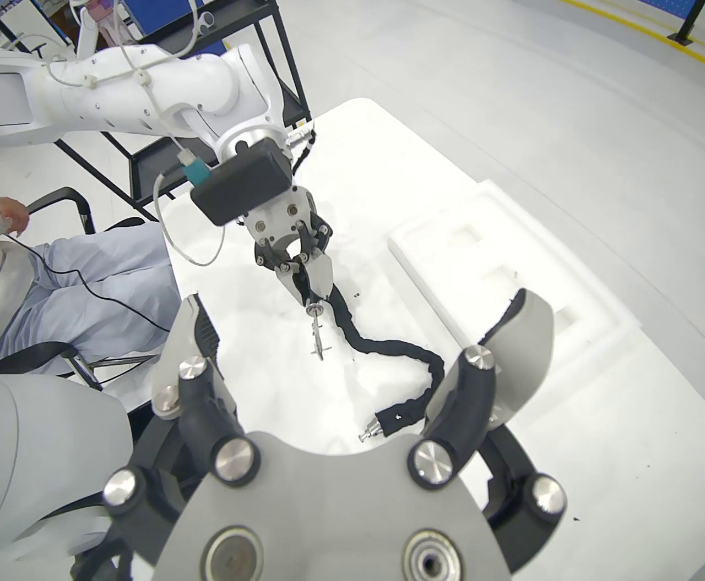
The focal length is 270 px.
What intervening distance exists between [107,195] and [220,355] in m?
2.119

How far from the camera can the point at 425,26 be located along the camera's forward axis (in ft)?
6.237

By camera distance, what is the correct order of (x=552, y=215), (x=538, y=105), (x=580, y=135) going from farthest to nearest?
1. (x=538, y=105)
2. (x=580, y=135)
3. (x=552, y=215)

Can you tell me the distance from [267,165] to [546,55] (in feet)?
7.737

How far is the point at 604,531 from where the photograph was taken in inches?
10.40

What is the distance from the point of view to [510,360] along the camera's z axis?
0.258 feet

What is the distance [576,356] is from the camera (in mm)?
327

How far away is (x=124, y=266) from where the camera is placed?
69.7cm

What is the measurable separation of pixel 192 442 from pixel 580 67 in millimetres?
2441

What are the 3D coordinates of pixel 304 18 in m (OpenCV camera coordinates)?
(-0.381, -2.470, 2.328)

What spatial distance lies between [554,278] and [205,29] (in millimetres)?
1183

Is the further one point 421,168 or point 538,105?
point 538,105

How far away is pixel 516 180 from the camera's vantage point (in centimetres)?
118.4

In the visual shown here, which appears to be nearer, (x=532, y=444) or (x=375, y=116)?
(x=532, y=444)

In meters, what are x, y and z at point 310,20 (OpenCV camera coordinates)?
(-0.317, -2.404, 2.284)

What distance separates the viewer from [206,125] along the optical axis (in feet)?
0.862

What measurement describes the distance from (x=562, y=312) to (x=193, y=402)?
1.474ft

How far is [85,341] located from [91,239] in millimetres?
310

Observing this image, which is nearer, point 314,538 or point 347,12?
point 314,538

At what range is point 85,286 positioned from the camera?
630 mm

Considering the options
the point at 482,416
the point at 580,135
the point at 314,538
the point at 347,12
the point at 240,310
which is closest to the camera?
the point at 314,538

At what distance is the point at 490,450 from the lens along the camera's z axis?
7.8cm

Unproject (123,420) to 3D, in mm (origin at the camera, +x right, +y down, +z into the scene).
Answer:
(-375, 237, 418)
